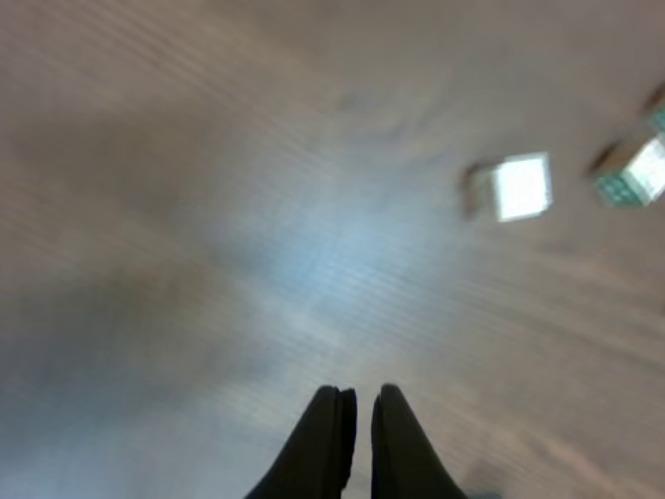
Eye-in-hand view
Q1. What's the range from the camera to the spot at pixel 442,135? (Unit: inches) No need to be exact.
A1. Approximately 11 inches

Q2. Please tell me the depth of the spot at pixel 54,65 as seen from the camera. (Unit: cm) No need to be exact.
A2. Approximately 23 centimeters

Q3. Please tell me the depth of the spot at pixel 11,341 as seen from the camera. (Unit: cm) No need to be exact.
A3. Approximately 22 centimeters

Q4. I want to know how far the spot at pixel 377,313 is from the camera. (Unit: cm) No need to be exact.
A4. Approximately 27 centimeters

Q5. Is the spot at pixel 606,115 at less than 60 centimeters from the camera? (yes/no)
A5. Yes

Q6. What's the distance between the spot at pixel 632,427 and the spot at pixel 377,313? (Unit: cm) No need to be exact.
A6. Approximately 22 centimeters

